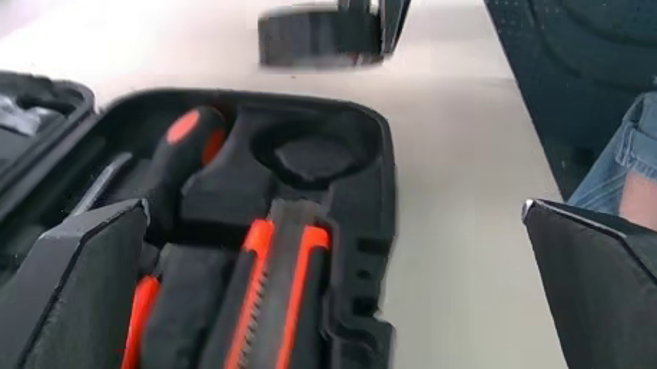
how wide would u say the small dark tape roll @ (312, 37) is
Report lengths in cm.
About 2.2 cm, judging by the image.
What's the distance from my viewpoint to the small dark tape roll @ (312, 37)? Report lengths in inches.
The small dark tape roll @ (312, 37) sits about 8.7 in away.
